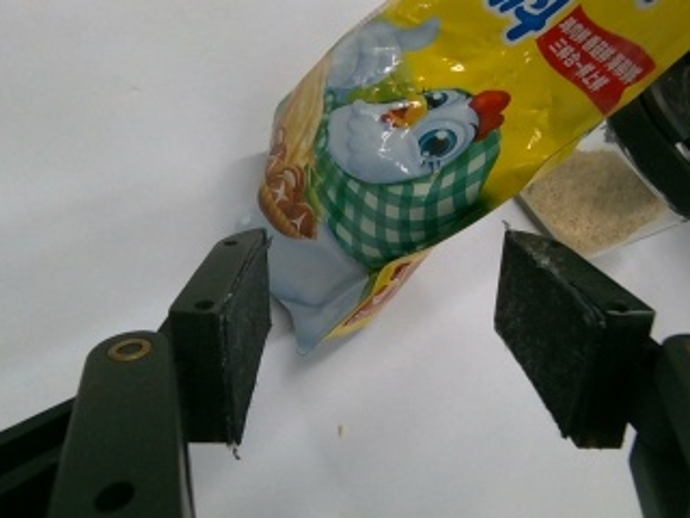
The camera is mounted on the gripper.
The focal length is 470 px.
Operator: Measured from the camera, is the point at column 24, row 219 farther than the point at column 615, row 355?
Robot: Yep.
